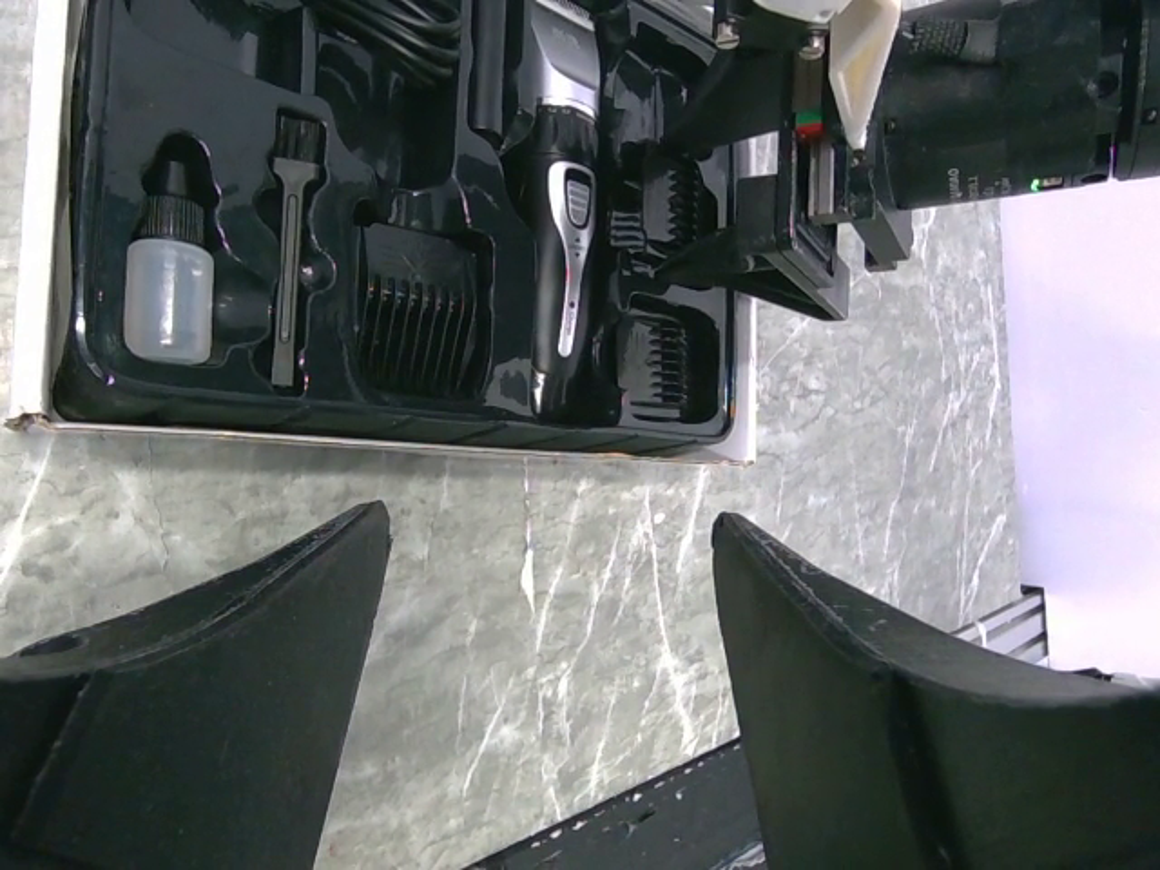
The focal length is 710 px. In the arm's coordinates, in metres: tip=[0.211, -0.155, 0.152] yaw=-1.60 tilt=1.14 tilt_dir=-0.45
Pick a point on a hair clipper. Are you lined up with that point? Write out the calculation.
Hair clipper: at (557, 180)
Going straight down, the gripper lands at: (303, 514)
Offset right in the image: about 0.073 m
Offset up in the image: about 0.131 m
Image right, in the arm's axes = (cos(yaw), sin(yaw)) = (cos(-1.60), sin(-1.60)) = (-0.029, -1.000)
Image up, in the arm's axes = (-sin(yaw), cos(yaw)) = (1.000, -0.029)
Move = offset right * image right + offset up * image up = 0.073 * (-0.029, -1.000) + 0.131 * (1.000, -0.029) = (0.129, -0.077) m
Target = tip + move = (0.211, -0.155) + (0.129, -0.077) = (0.340, -0.232) m
Distance to move = sqrt(0.129^2 + (-0.077)^2) = 0.150 m
Lined up (within 0.02 m)? 0.150 >= 0.02, so no
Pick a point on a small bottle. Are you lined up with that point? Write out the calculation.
Small bottle: at (171, 263)
Going straight down, the gripper lands at: (303, 514)
Offset right in the image: about -0.058 m
Offset up in the image: about 0.066 m
Image right, in the arm's axes = (cos(yaw), sin(yaw)) = (cos(-1.60), sin(-1.60)) = (-0.029, -1.000)
Image up, in the arm's axes = (-sin(yaw), cos(yaw)) = (1.000, -0.029)
Move = offset right * image right + offset up * image up = -0.058 * (-0.029, -1.000) + 0.066 * (1.000, -0.029) = (0.068, 0.056) m
Target = tip + move = (0.211, -0.155) + (0.068, 0.056) = (0.279, -0.099) m
Distance to move = sqrt(0.068^2 + 0.056^2) = 0.088 m
Lined up (within 0.02 m)? 0.088 >= 0.02, so no
